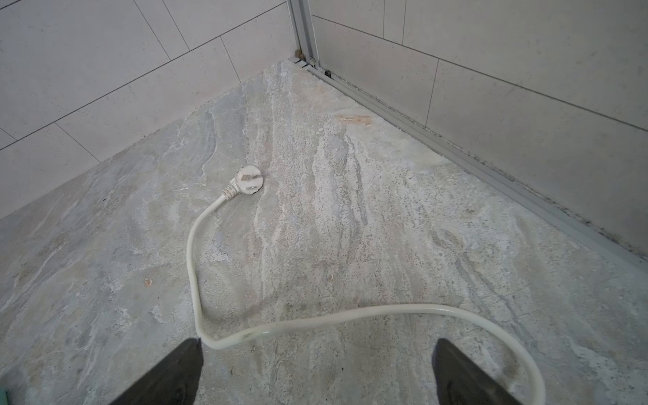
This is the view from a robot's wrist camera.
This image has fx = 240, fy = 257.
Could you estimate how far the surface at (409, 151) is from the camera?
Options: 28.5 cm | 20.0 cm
28.5 cm
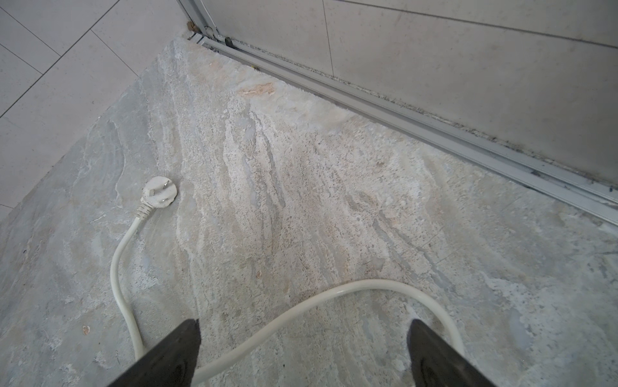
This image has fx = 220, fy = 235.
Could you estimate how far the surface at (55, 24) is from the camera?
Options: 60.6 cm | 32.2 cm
32.2 cm
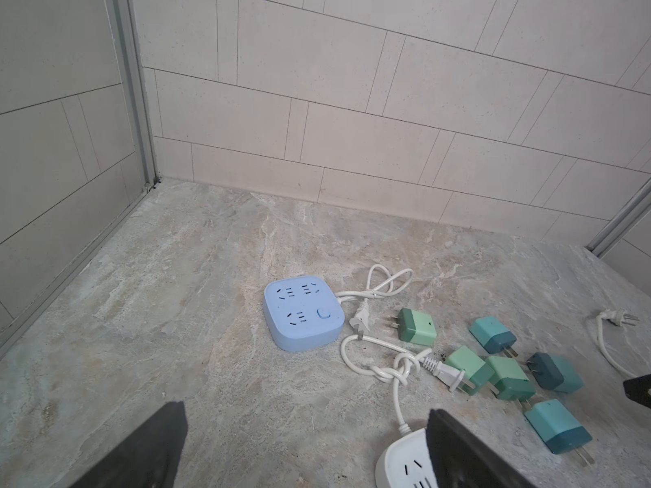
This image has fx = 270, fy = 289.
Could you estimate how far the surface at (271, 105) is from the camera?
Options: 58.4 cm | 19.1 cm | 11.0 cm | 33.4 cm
58.4 cm
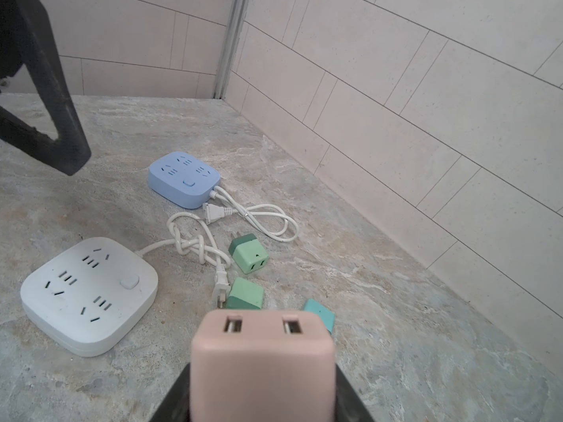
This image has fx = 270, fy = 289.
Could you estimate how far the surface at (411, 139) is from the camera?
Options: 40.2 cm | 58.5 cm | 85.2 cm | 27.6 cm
58.5 cm
